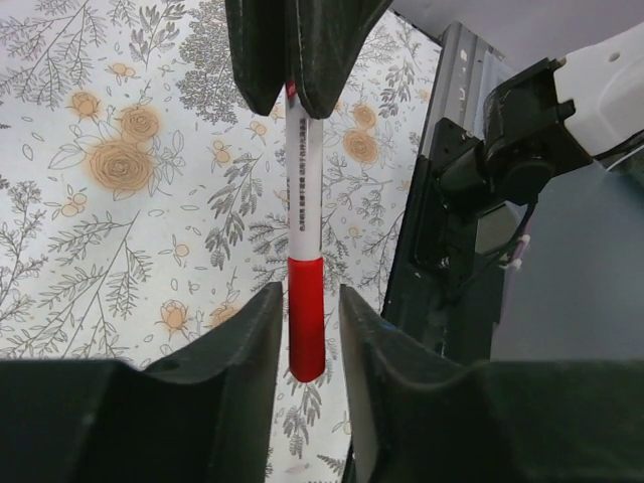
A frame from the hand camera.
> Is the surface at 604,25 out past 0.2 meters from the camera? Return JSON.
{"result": true}
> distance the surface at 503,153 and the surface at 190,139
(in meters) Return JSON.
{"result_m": 0.249}
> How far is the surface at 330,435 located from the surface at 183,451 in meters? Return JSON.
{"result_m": 0.259}
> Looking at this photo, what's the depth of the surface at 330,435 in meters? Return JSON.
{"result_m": 0.283}
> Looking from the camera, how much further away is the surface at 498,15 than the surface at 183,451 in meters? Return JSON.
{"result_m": 0.480}
